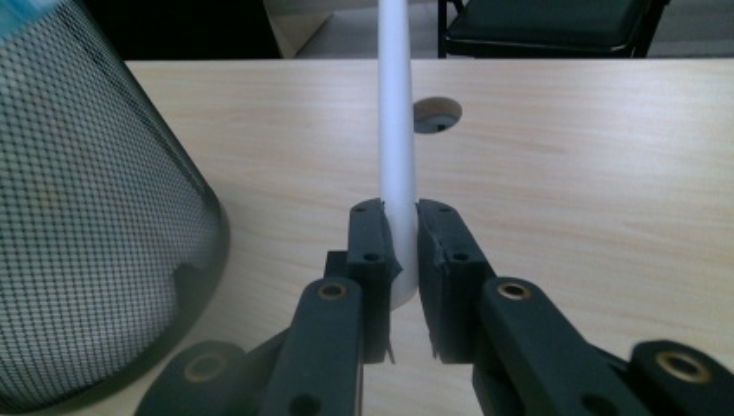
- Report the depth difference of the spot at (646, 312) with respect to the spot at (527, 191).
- about -0.06 m
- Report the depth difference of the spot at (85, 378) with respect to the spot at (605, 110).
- about -0.06 m
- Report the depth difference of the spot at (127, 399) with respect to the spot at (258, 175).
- about -0.11 m
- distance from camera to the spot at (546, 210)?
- about 0.24 m
